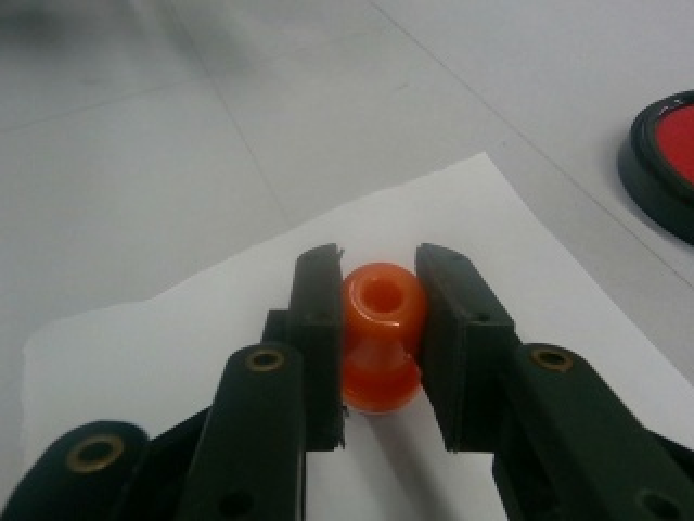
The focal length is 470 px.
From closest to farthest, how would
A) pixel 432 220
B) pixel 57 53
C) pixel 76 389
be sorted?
pixel 76 389, pixel 432 220, pixel 57 53

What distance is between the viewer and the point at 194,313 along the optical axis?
129 mm

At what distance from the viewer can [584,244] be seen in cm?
14.2

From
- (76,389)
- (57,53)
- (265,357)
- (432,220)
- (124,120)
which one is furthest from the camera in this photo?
(57,53)

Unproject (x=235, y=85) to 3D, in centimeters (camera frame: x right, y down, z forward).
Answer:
(-4.7, -7.3, 19.6)

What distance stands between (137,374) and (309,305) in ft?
0.22

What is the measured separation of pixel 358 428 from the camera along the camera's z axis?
109 millimetres

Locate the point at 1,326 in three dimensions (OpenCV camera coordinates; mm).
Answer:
(-96, 18, 129)

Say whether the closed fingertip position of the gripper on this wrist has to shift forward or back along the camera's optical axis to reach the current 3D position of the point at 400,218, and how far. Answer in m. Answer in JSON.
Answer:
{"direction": "forward", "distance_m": 0.037}

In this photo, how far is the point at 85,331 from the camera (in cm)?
12.6

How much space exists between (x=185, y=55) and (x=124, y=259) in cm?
11.6

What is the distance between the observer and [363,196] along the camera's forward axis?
156 mm

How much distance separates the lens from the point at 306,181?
0.16 metres

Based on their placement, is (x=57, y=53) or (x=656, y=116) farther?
(x=57, y=53)

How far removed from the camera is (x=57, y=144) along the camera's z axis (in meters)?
0.17

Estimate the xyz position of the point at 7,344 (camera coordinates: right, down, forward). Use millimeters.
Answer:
(-92, 23, 125)

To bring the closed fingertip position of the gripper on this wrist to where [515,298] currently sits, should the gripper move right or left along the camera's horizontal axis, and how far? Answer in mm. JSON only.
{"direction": "right", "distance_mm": 40}

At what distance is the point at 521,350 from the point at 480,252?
7.6 centimetres

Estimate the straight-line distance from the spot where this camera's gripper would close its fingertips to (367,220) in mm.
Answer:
41

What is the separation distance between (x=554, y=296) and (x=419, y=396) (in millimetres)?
49

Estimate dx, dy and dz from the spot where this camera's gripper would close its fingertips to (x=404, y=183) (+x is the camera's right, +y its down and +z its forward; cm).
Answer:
(1.3, -3.2, 4.6)

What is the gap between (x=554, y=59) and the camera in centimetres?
20.2

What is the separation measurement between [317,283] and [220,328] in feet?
0.18

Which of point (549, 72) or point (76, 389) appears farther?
point (549, 72)

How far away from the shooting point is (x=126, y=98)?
0.631 ft

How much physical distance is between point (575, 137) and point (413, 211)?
0.233 ft
